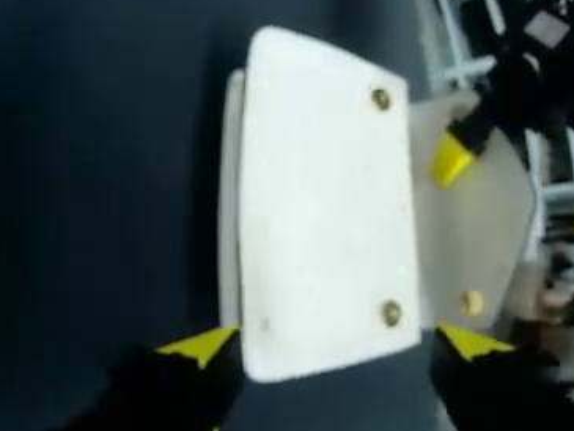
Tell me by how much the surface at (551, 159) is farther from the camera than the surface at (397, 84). 73.8 inches
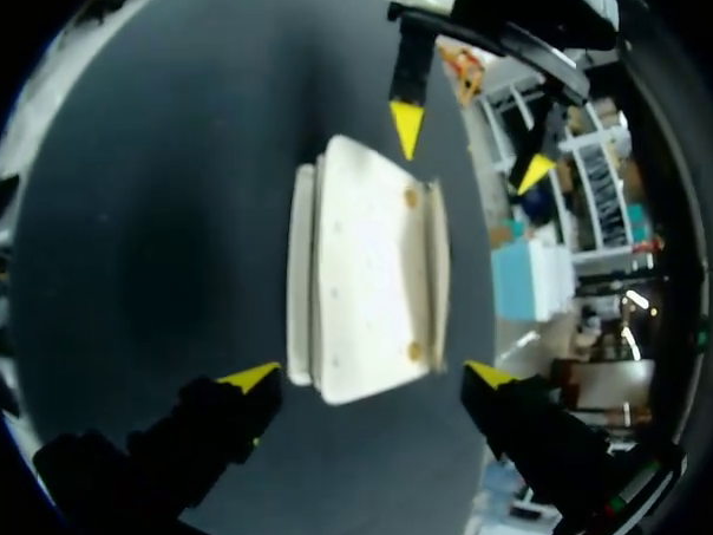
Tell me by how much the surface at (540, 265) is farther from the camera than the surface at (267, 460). 43.8 inches
